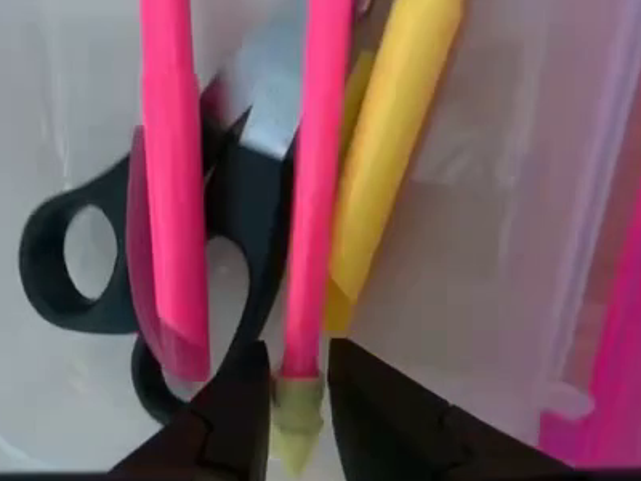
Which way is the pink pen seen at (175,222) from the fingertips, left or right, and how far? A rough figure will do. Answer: Estimate: 1 inch left.
